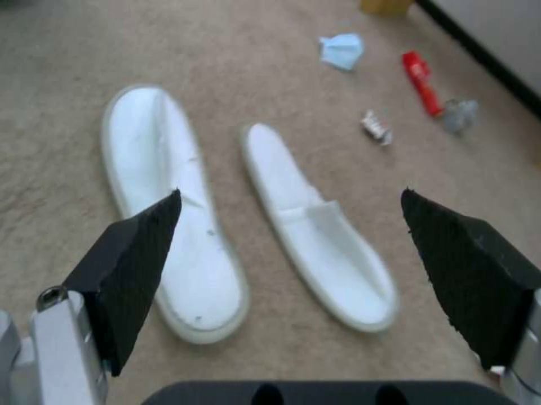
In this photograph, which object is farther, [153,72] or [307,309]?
[153,72]

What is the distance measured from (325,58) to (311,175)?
0.304m

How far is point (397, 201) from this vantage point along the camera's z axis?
44.7 cm

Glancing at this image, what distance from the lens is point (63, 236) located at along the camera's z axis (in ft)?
0.814

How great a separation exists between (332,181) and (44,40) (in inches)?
16.46

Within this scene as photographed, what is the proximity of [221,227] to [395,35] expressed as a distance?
83.2 cm

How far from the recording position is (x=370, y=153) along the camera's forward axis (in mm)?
489

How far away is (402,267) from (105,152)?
0.392m

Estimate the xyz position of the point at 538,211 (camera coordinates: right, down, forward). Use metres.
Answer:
(0.614, 0.017, 0.615)

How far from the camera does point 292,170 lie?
364 millimetres

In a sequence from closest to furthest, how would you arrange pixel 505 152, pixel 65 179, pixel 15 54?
pixel 65 179, pixel 15 54, pixel 505 152

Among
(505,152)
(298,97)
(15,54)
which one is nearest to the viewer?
(15,54)

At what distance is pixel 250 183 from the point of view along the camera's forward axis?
0.357 meters

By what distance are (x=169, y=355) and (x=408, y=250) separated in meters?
0.340

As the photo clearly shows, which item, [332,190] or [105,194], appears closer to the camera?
[105,194]

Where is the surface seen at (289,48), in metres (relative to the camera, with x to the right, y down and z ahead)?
(0.040, -0.244, 0.570)

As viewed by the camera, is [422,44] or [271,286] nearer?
[271,286]

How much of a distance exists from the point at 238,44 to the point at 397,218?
0.366m

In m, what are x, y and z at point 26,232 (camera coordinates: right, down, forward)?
(-0.218, 0.020, 0.240)

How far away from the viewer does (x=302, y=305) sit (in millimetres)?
300

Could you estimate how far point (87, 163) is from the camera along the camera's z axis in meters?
0.290

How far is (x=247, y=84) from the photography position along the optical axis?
458mm

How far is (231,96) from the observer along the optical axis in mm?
430
